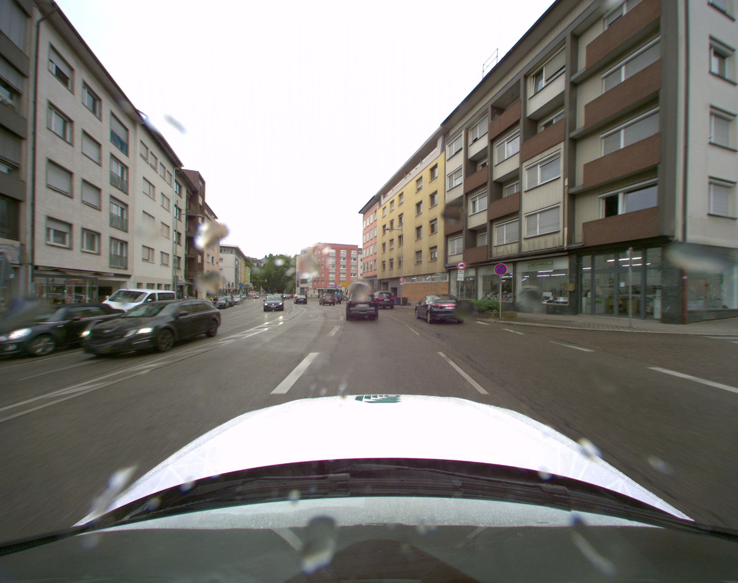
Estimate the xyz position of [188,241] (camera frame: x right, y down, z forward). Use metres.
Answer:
(-25.84, -6.64, 38.30)

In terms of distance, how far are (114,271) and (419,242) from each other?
1051 inches

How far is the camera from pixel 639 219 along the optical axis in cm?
1155

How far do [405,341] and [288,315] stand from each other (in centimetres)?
1288

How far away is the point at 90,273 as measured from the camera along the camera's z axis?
17.6 meters

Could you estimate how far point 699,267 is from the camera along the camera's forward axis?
1465 cm

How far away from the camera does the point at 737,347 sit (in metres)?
6.60

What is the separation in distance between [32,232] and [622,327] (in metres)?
25.9

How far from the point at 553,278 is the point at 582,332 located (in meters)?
21.4

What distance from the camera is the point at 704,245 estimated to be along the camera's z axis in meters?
11.5

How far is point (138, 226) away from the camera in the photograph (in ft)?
75.8

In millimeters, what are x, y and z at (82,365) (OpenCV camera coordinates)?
(-6662, 1712, 6311)

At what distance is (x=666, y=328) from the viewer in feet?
31.5

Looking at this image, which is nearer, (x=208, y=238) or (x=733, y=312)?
(x=733, y=312)

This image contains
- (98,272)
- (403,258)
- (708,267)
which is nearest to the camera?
(708,267)

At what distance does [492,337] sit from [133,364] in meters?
9.70

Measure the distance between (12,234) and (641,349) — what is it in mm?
23707

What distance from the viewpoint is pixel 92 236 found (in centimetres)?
1830

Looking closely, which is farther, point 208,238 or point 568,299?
point 208,238

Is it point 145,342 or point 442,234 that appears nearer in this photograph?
point 145,342

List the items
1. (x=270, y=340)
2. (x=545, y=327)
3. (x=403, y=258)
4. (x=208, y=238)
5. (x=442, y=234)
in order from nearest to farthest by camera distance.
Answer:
(x=270, y=340), (x=545, y=327), (x=442, y=234), (x=403, y=258), (x=208, y=238)

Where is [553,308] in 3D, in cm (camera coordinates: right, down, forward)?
(1031, 106, 1588)

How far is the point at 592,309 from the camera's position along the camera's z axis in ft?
46.0
